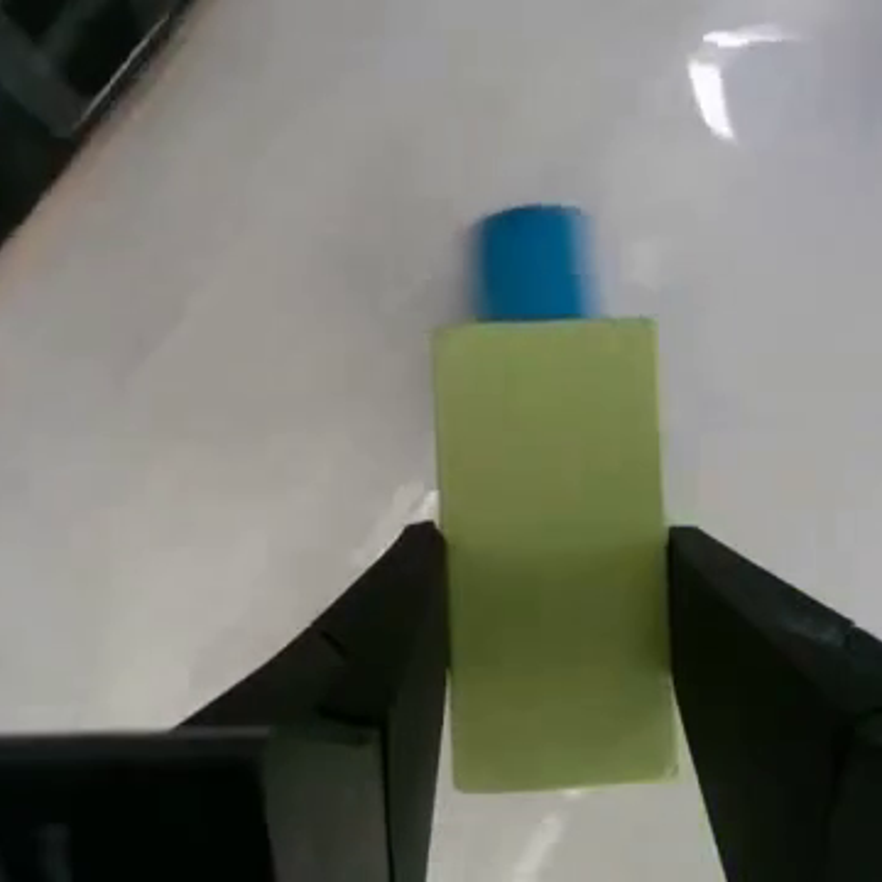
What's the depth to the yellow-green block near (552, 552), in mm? 100 mm
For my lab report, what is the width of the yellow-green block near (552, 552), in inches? 1.1 in
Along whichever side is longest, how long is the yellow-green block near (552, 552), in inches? 2.3 in
